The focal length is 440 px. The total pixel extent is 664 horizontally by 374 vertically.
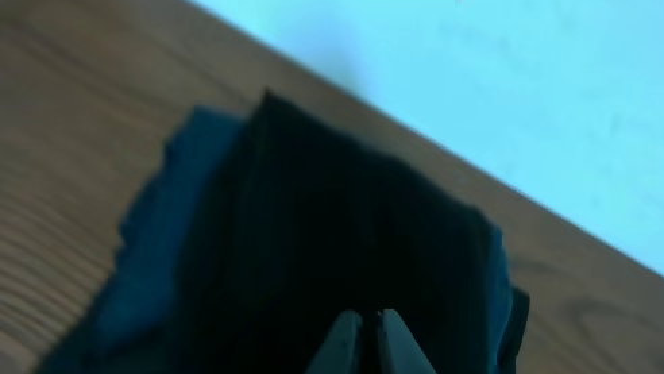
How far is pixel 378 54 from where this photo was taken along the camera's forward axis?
43.0 centimetres

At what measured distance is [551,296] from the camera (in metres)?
0.42

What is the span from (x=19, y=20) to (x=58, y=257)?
0.24 m

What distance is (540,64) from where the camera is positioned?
35.4 cm

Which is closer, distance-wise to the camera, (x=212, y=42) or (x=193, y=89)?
(x=193, y=89)

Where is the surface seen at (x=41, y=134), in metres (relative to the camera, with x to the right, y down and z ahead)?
(-0.239, -0.044, 0.380)

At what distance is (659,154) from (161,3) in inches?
20.23

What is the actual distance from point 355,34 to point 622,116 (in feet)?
0.83

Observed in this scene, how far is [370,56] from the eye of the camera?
43.6 centimetres

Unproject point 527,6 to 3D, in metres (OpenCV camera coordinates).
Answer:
(0.152, -0.141, 0.325)

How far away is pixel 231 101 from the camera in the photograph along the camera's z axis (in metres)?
0.44

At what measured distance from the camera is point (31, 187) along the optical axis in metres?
0.36

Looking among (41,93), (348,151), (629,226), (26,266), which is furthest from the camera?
(629,226)

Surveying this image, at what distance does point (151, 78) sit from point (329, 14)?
0.18 m

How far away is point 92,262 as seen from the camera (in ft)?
1.12

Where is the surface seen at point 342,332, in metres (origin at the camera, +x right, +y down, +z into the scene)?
(0.002, 0.027, 0.081)

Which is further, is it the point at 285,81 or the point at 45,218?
the point at 285,81

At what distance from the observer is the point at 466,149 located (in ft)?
1.53

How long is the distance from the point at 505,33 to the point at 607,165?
16.4 cm

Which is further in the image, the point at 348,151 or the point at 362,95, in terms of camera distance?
the point at 362,95

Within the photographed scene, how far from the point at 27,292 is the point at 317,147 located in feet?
0.75

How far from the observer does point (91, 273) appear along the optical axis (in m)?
0.34

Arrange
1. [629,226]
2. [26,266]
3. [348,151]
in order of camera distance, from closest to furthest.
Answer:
[348,151] → [26,266] → [629,226]
